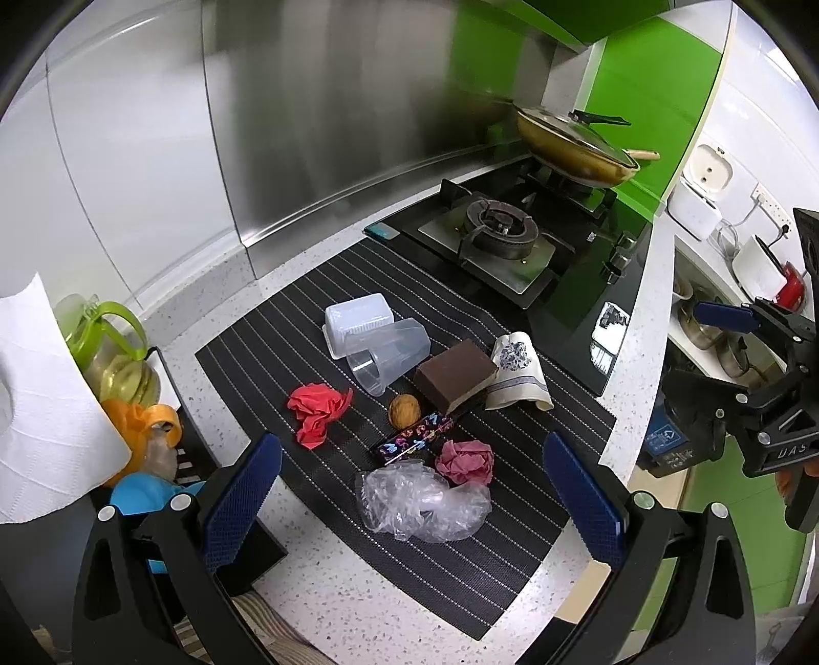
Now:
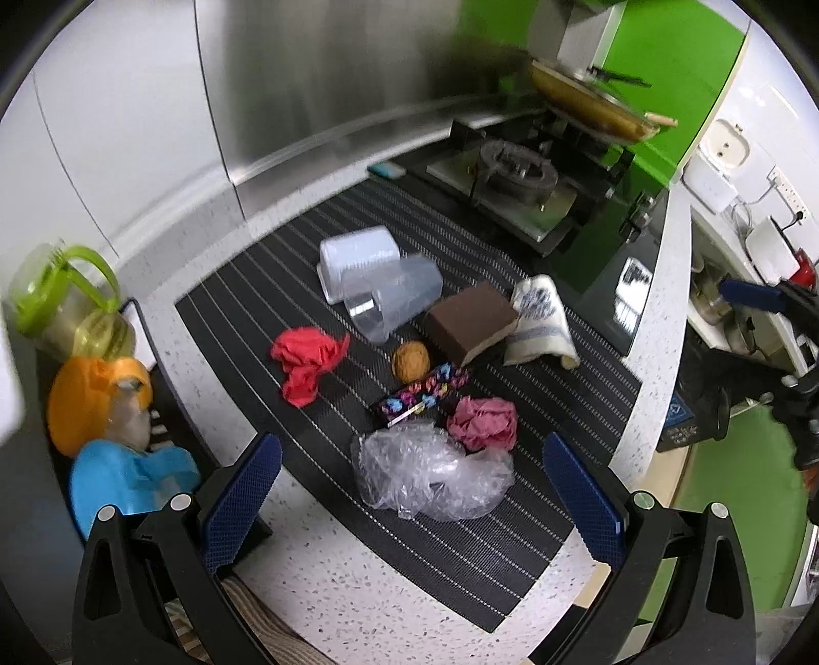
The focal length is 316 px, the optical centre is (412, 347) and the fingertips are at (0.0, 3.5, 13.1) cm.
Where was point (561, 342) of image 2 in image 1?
[536, 389]
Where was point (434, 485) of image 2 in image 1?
[424, 512]
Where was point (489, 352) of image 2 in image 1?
[471, 401]
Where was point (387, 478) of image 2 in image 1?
[385, 507]
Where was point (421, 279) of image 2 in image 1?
[411, 341]
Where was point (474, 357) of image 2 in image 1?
[457, 406]
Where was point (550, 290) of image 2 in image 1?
[525, 344]
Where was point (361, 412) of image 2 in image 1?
[363, 453]
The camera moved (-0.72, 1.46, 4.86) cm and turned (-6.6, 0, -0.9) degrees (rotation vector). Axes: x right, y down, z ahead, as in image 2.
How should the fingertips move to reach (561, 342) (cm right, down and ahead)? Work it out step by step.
Same point in image 1: (536, 389)
Lens distortion: too large to triangulate
Depth ≈ 25.5 cm
Right of the camera ≈ 13.1 cm
Down from the camera ≈ -0.4 cm
From the fingertips = (right, down, depth) − fingertips = (13.1, -0.4, 25.5) − (0.0, 3.5, 13.1) = (13.1, -3.9, 12.4) cm
Between the fingers? no
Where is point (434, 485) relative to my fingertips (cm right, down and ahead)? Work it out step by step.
Same point in image 1: (424, 512)
Lens distortion: too large to triangulate
Depth ≈ 20.1 cm
Right of the camera ≈ 1.5 cm
Down from the camera ≈ 9.4 cm
From the fingertips = (right, down, depth) − fingertips = (1.5, 9.4, 20.1) − (0.0, 3.5, 13.1) = (1.5, 5.9, 7.0) cm
Between the fingers? no
